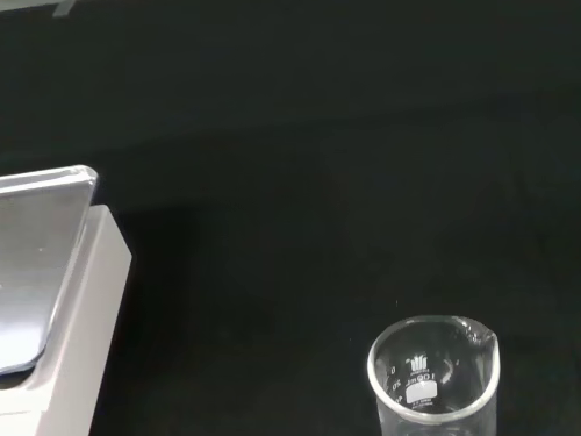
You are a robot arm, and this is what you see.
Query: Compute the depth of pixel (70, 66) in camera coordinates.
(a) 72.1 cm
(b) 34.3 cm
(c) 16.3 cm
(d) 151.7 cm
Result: (a)
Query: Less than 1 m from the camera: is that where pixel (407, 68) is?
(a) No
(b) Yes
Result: (b)
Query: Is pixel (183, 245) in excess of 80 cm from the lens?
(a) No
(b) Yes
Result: (a)
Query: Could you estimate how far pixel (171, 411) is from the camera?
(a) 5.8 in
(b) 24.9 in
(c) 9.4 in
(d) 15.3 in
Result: (d)
